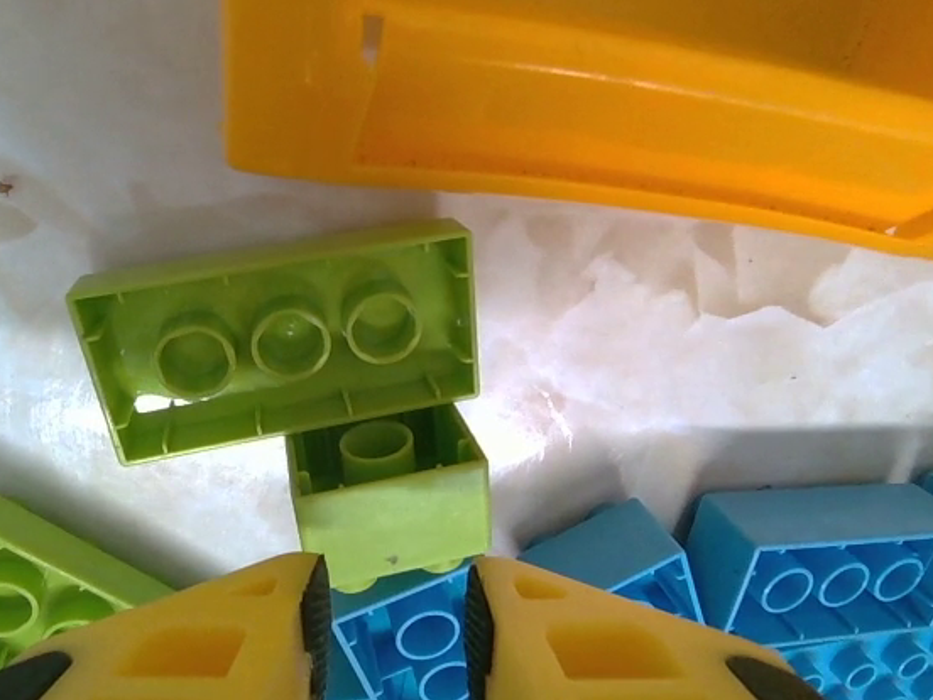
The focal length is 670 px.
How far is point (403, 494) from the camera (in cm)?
10.6
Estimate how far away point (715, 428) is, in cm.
15.5
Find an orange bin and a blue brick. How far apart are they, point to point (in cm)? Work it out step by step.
Orange bin: at (739, 76), depth ≈ 7.5 cm
Blue brick: at (807, 565), depth ≈ 15.2 cm
Difference across the image ≈ 9.9 cm
Depth difference = 15.2 - 7.5 = 7.7 cm
Straight-line distance = sqrt(difference across the image^2 + depth difference^2) = sqrt(9.9^2 + 7.7^2) = 12.5 cm
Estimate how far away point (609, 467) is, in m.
0.15
